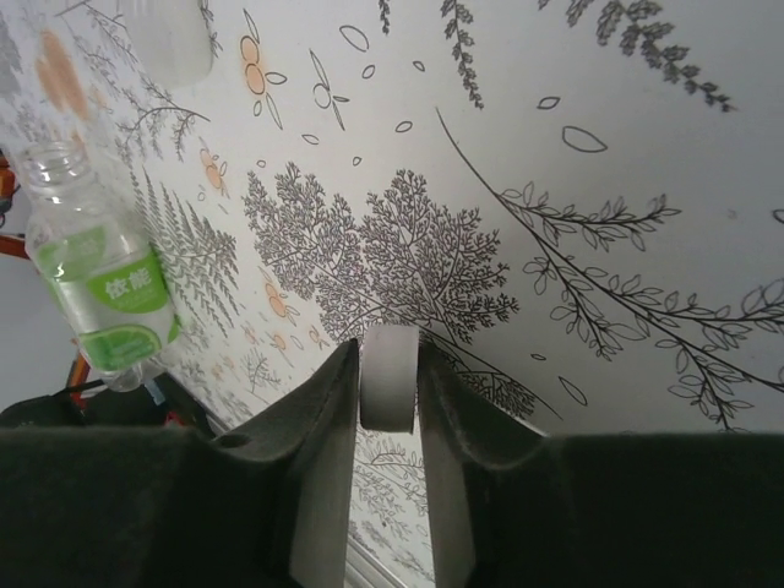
finger-to-white cap at (390,395) gap: 0.018 m.
